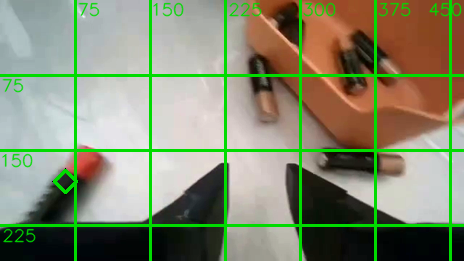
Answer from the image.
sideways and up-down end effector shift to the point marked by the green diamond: 95 mm left, 9 mm down
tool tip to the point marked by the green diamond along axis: 5 mm
